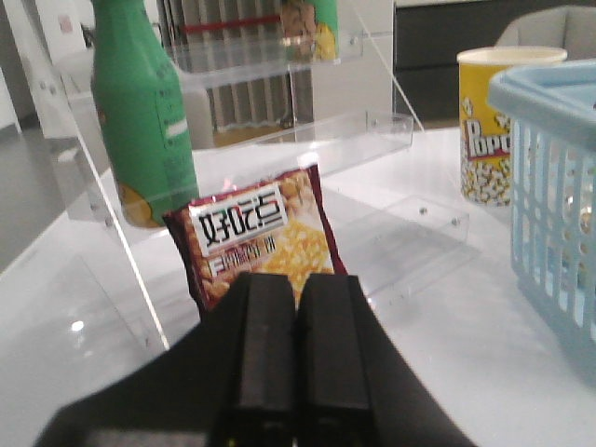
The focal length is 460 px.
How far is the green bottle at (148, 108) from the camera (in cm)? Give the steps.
Real size ≈ 6.3 cm
Edge pixels: (99, 120), (182, 100)
Apparent size = sqrt((182 - 99)^2 + (120 - 100)^2) = 85 px
Depth = focal length * real size / apparent size = 460 * 6.3 / 85 = 34.1 cm
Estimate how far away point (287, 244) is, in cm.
38.3
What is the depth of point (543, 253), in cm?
36.9
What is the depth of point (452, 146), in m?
0.815
